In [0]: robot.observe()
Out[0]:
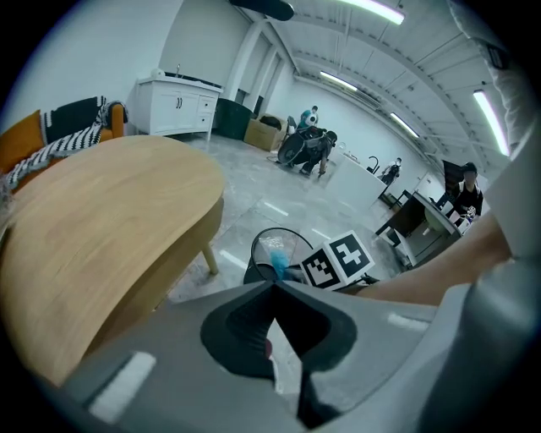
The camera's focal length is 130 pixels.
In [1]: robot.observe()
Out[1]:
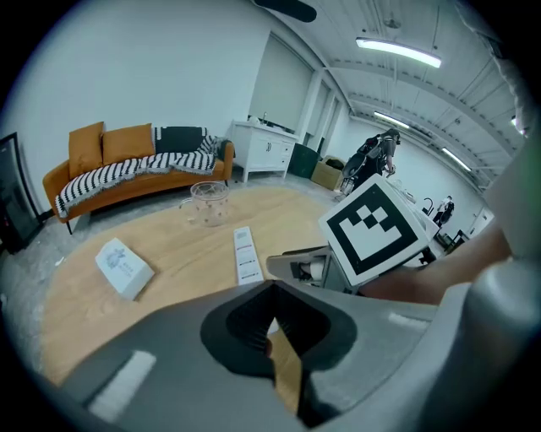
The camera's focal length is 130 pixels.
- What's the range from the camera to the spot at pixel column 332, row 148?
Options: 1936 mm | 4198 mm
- 4198 mm
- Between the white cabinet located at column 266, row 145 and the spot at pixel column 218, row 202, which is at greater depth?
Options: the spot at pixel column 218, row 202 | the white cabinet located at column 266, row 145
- the white cabinet located at column 266, row 145
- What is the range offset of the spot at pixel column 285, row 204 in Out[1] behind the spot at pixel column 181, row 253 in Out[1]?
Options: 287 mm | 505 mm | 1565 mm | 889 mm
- 287 mm
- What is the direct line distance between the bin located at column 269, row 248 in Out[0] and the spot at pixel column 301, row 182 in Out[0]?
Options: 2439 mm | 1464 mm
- 1464 mm
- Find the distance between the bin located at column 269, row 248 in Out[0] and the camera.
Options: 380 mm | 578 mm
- 380 mm
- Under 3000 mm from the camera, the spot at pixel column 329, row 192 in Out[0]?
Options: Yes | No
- Yes
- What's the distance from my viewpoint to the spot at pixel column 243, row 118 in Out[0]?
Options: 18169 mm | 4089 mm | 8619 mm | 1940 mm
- 1940 mm
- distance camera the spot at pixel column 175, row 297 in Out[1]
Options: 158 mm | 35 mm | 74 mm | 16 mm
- 158 mm
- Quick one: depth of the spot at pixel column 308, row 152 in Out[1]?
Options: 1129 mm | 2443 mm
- 2443 mm
